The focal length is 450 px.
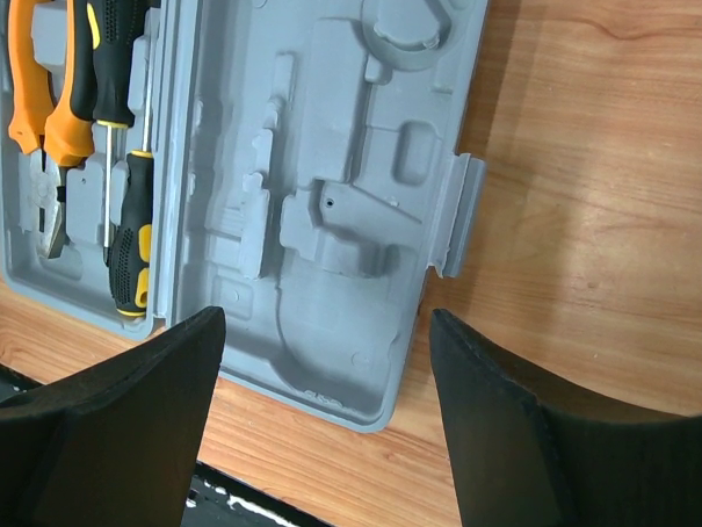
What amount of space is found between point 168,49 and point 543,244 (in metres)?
0.179

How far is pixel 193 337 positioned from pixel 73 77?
176 millimetres

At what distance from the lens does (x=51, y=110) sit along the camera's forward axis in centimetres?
23.9

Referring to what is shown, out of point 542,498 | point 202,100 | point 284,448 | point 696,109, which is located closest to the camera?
point 542,498

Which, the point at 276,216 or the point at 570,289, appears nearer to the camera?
the point at 570,289

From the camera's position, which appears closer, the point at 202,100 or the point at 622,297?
the point at 622,297

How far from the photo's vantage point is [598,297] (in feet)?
0.574

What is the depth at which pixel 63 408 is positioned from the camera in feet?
0.227

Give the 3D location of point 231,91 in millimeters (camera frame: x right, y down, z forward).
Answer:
(-55, -80, 206)

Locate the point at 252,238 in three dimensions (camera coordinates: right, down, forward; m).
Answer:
(-0.045, -0.011, 0.203)

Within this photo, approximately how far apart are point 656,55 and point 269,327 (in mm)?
191

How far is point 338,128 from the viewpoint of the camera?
0.180 m

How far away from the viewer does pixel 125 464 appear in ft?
0.272

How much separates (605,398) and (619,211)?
0.111 metres

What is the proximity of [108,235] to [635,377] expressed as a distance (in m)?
0.253

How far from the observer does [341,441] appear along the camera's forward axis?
0.228 m

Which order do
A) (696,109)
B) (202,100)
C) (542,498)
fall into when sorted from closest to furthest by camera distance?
1. (542,498)
2. (696,109)
3. (202,100)

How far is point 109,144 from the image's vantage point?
0.223m

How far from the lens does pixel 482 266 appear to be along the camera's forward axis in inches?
7.41

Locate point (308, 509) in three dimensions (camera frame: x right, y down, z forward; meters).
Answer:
(-0.023, 0.133, 0.243)

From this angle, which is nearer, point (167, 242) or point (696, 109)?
point (696, 109)

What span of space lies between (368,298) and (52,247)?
181mm

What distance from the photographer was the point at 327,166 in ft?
0.605
